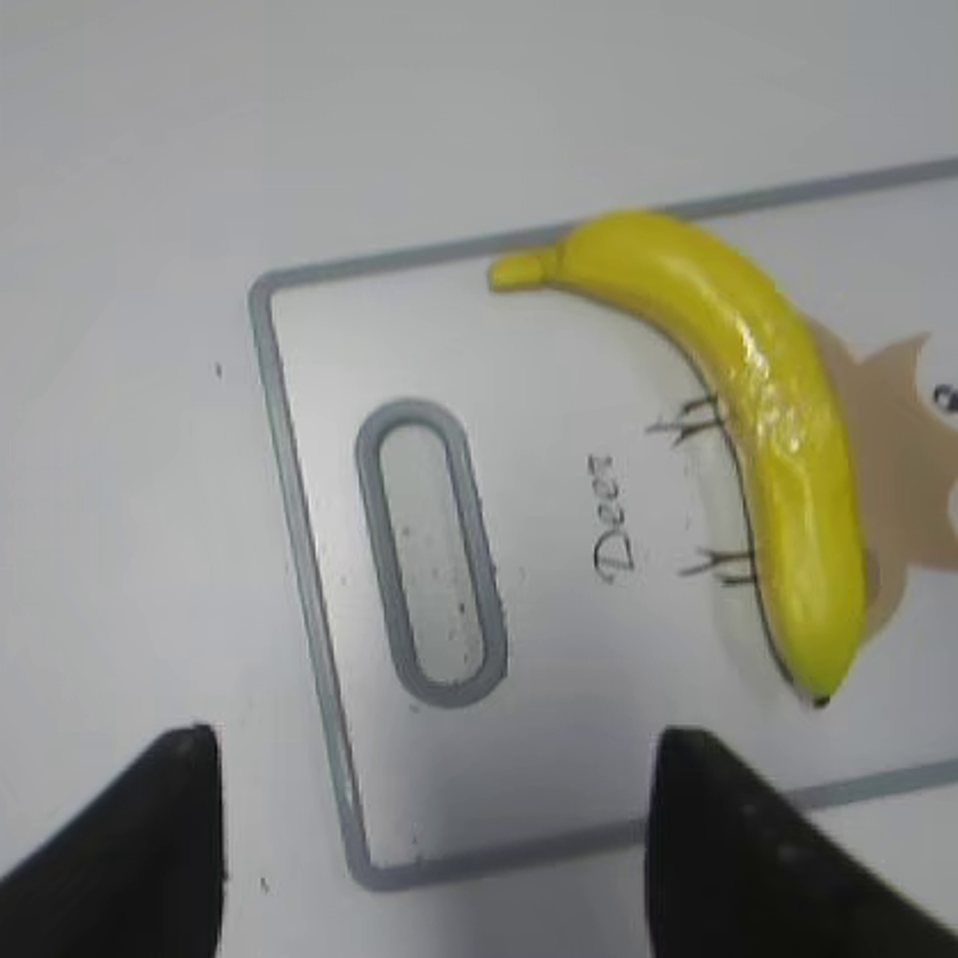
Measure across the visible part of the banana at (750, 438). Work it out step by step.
Physical span ≈ 15.2 cm
Edge pixels: (587, 224), (865, 589)
Span in pixels = sqrt((865 - 587)^2 + (589 - 224)^2) = 459 px
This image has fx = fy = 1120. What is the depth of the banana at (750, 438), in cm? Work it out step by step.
Depth = focal length * physical span / span in pixels = 1120 * 15.2 / 459 = 37.1 cm
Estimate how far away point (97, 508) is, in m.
0.402
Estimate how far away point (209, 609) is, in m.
0.398
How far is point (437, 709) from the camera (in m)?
0.389
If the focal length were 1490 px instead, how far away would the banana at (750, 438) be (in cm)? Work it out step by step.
Depth = focal length * physical span / span in pixels = 1490 * 15.2 / 459 = 49.3 cm
